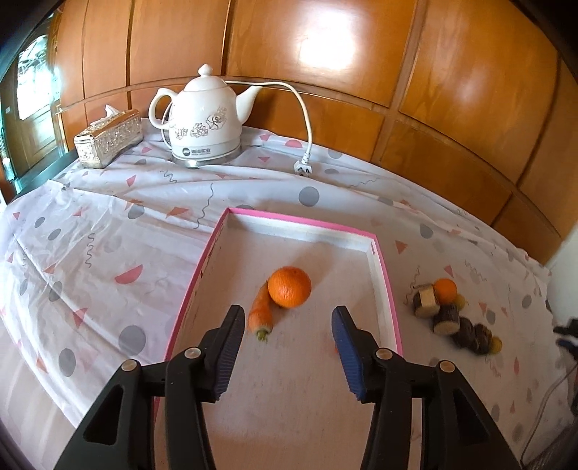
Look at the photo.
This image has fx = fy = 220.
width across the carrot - 20 mm.
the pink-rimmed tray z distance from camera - 221 mm.
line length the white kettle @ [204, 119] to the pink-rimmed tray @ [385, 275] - 368 mm.
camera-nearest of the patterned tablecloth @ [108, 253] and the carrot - The carrot.
